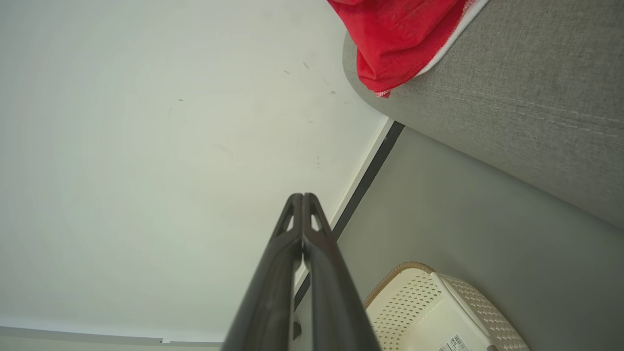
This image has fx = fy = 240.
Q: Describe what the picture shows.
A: A gripper points into a tilted view of a room with a pale wall, a grey upholstered seat with red fabric on it, and a cream perforated basket on a grey floor.
Q: The clothing at (399, 39) is less than 100 millimetres from camera, true? Reply YES or NO.
A: NO.
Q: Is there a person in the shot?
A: No, nobody is visible.
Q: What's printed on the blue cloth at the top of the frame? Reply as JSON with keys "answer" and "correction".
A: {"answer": null, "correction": "The cloth at the top is red, not blue, and no print is visible on it."}
Q: Relative to the camera, is the seat at (512, 107) farther off than the basket at (414, 298)? Reply YES or NO.
A: NO.
Q: depth from camera for point (136, 135)
Don't use digits.
A: Five hundred fifty-nine millimetres.
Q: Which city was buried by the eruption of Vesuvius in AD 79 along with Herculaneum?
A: Pompeii
Q: How much distance separates the camera from point (470, 134)? Don't use digits.
A: Two hundred twenty millimetres.
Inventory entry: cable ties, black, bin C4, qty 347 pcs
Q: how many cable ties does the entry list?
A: 347 pcs
